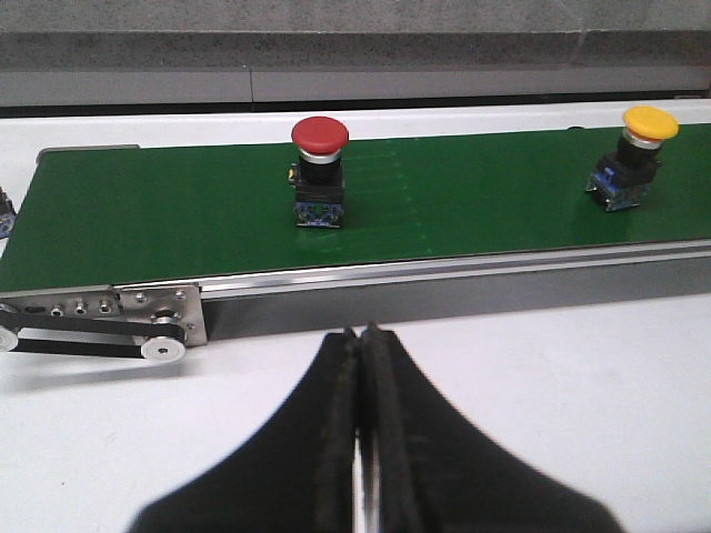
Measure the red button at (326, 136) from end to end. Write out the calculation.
True size ≈ 3.6 cm
Opposite edges: (292, 136), (348, 136)
Apparent size = 348 - 292 = 56 px
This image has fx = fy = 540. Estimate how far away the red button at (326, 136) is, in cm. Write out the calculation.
Distance from the camera = focal length × true size / apparent size = 540 × 3.6 / 56 = 34.7 cm
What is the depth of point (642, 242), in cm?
41.0
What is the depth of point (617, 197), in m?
0.42
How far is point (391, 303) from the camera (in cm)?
44.3
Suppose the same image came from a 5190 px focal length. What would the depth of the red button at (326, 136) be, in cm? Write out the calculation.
Distance from the camera = focal length × true size / apparent size = 5190 × 3.6 / 56 = 333.6 cm
